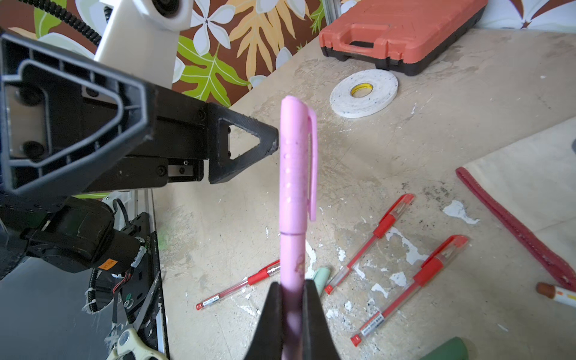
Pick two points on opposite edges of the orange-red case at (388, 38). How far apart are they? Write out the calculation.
True size ≈ 27.5 cm
Opposite edges: (319, 38), (459, 38)
Apparent size = 459 - 319 = 140 px
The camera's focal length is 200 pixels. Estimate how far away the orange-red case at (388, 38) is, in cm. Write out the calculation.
Depth = focal length * true size / apparent size = 200 * 27.5 / 140 = 39.3 cm
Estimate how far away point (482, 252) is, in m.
0.196
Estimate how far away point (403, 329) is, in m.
0.188
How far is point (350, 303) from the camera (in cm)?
21.5
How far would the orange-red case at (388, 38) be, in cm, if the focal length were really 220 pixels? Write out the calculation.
Depth = focal length * true size / apparent size = 220 * 27.5 / 140 = 43.2 cm
